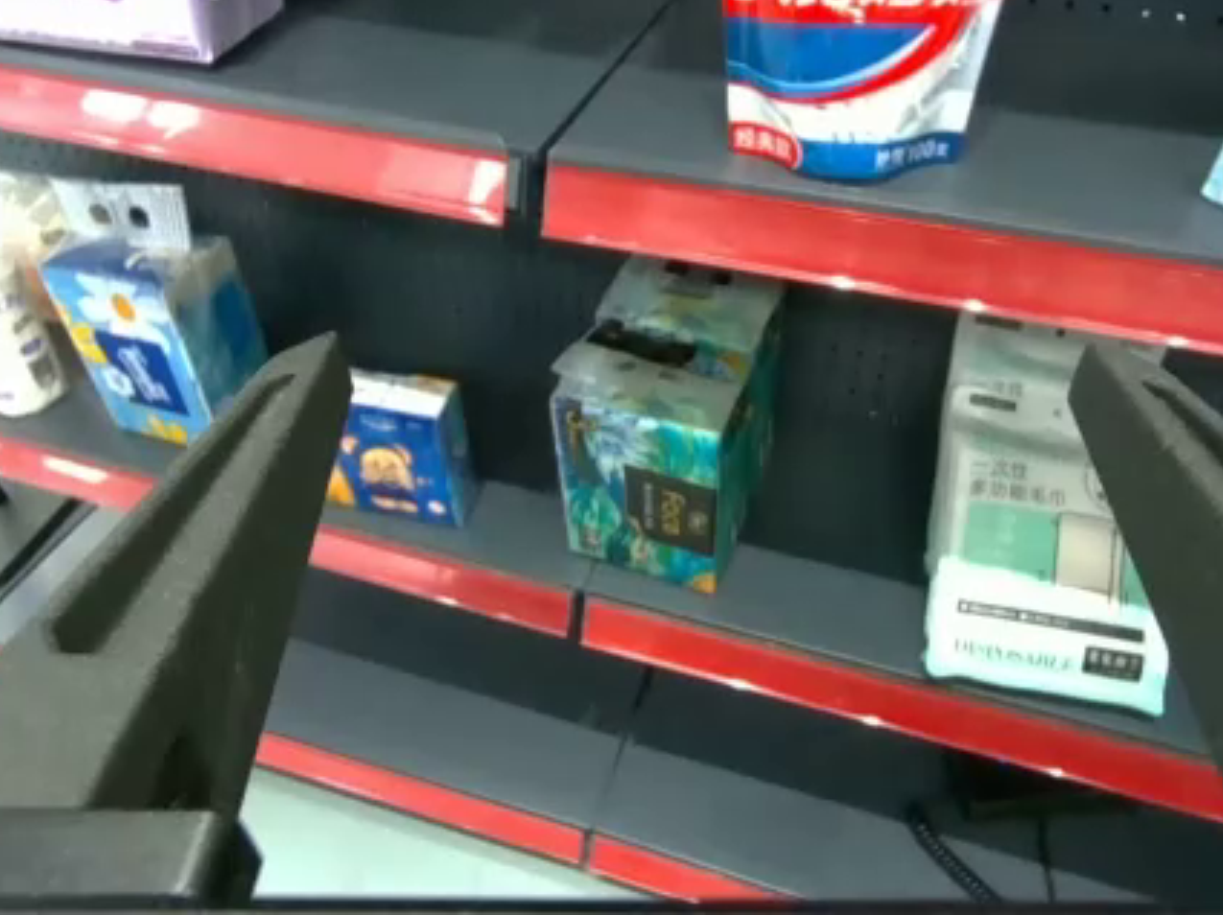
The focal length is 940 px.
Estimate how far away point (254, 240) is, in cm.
96.3
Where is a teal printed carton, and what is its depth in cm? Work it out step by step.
Position in the image: (159, 315)
Edges: (88, 361), (247, 293)
Size in the image = √((247 − 88)² + (361 − 293)²) = 173 px
Real size ≈ 14.3 cm
Depth = focal length × real size ÷ size in the image = 940 × 14.3 ÷ 173 = 77.7 cm
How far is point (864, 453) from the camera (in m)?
0.876
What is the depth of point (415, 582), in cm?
77.9
